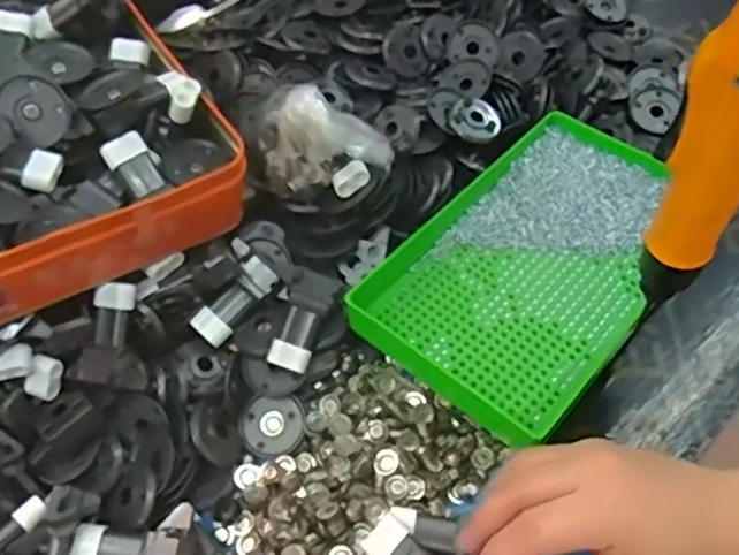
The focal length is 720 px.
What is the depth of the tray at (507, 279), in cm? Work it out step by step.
Edges: (627, 144), (429, 387)
Actual span ≈ 21.0 cm
Apparent span = sqrt((627 - 429)^2 + (387 - 144)^2) = 313 px
Depth = focal length * actual span / apparent span = 720 * 21.0 / 313 = 48.3 cm
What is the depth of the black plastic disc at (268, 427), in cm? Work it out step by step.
Edges: (239, 427), (305, 427)
Actual span ≈ 4.2 cm
Apparent span = 305 - 239 = 66 px
Depth = focal length * actual span / apparent span = 720 * 4.2 / 66 = 45.8 cm
